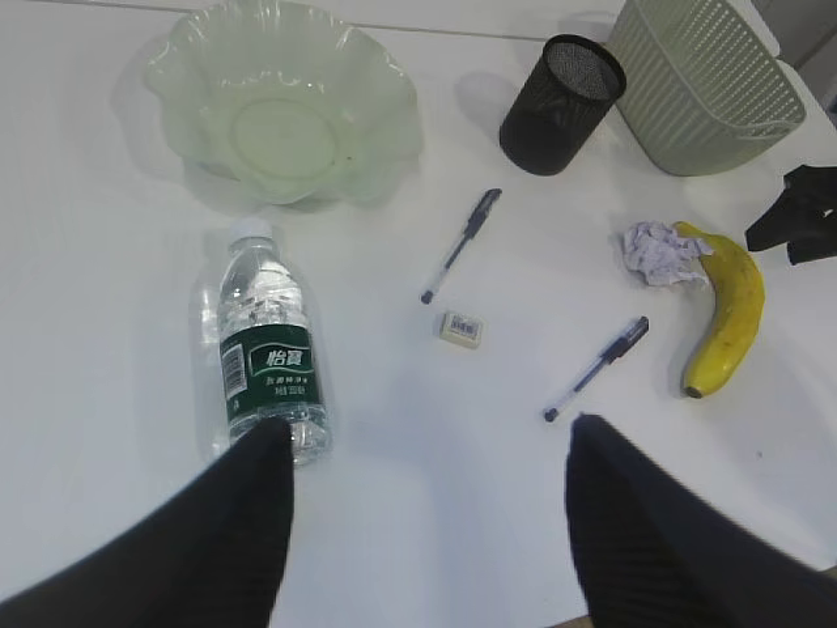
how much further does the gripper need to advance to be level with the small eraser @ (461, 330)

36.4 centimeters

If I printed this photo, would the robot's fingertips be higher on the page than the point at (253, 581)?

yes

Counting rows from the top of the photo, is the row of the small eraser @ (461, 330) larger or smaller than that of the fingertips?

smaller

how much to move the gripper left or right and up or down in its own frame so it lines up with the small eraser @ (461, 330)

2.8 centimeters to the right, 13.9 centimeters down

